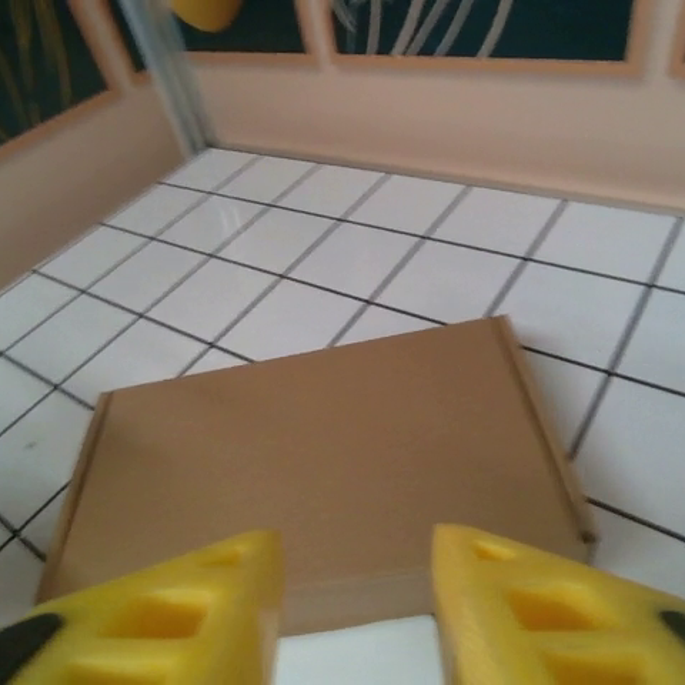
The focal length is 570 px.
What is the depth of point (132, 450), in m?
0.35
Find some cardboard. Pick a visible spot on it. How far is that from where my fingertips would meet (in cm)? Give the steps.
Where the fingertips would meet: pixel (357, 556), depth: about 9.3 cm
Cardboard: pixel (350, 448), depth: about 31.9 cm
Forward = object depth - fingertip depth = 31.9 - 9.3 = 22.6 cm
Right of the fingertips: about 0.1 cm
Down from the fingertips: about 2.2 cm
Straight-line distance = sqrt(forward^2 + right^2 + down^2) = sqrt(22.6^2 + 0.1^2 + 2.2^2) = 22.7 cm
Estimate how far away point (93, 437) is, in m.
0.36
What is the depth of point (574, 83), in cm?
50.2
